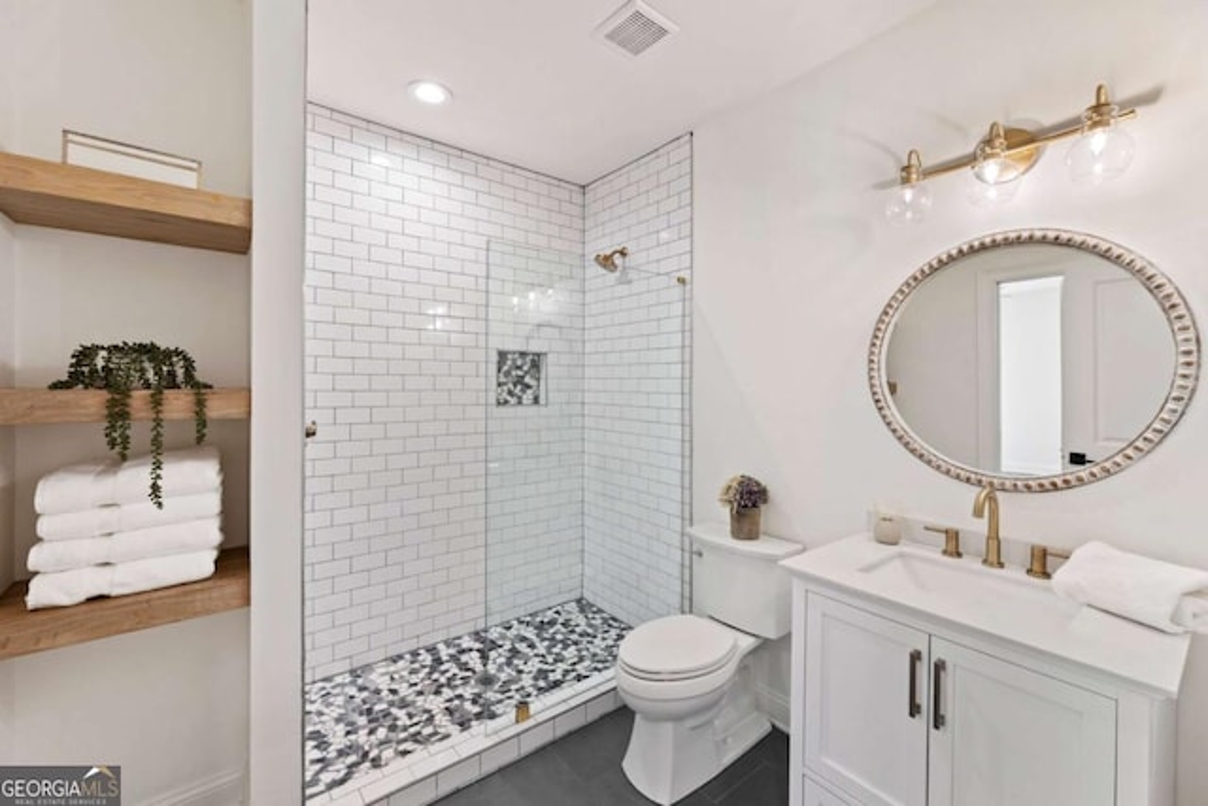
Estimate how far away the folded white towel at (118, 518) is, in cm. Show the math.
Opposite edges: (36, 530), (222, 504)
Physical span ~ 39.7 cm
Span in the image = sqrt((222 - 36)**2 + (530 - 504)**2) = 188 px
Focal length ~ 490 px
Distance = focal length * physical span / span in the image = 490 * 39.7 / 188 = 103.5 cm
